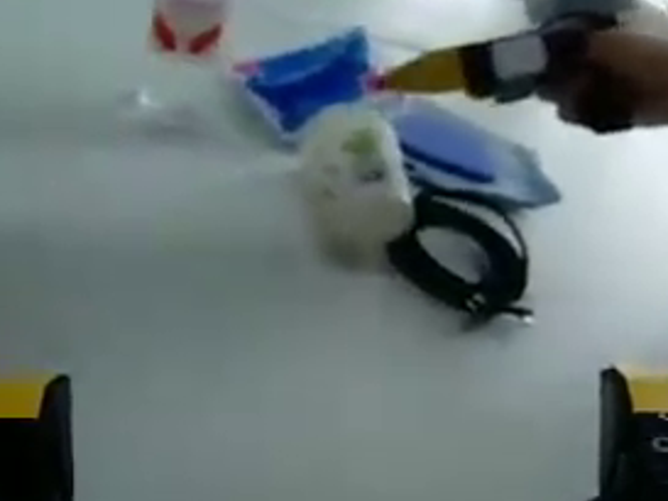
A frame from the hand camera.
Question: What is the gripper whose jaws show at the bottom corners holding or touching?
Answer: It isn't holding anything, as the space between its jaws is empty.

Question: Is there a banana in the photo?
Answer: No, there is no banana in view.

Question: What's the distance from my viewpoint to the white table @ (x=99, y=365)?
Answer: About 23 cm

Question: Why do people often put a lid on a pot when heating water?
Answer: A lid keeps the heat in, so the water boils sooner.

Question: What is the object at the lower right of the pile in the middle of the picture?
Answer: It is a coiled black cable.

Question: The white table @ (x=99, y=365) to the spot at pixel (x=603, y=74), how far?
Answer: About 34 cm

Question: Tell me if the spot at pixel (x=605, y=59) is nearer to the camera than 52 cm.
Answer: Yes

